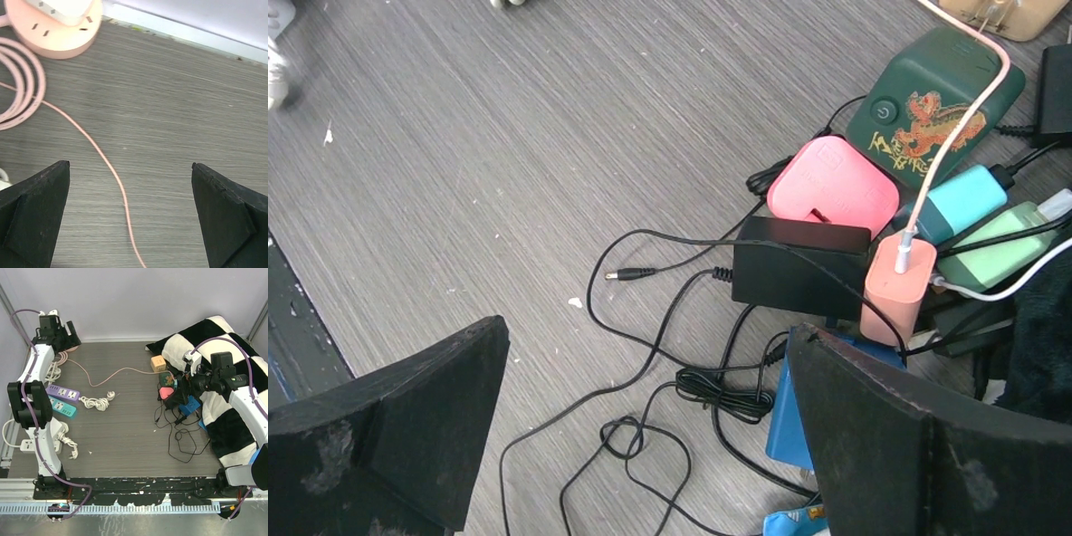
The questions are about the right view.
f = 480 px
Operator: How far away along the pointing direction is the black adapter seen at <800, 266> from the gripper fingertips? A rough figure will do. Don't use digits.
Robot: Nine centimetres.
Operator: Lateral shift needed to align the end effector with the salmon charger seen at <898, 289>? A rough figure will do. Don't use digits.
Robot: Right: twelve centimetres.
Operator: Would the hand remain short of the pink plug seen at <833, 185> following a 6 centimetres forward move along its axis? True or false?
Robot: True.
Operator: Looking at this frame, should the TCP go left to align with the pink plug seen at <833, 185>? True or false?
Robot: False.
